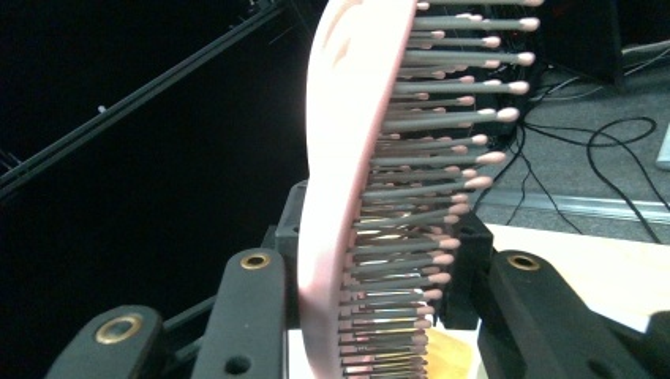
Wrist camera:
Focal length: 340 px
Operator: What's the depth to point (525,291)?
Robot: 6.3 centimeters
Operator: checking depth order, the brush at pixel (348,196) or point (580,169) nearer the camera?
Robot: The brush at pixel (348,196)
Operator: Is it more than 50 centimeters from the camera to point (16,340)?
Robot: Yes
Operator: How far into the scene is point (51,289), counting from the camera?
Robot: 91.8 centimeters
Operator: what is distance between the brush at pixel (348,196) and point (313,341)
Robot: 3.4 centimeters
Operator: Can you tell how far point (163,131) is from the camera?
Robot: 104.1 centimeters
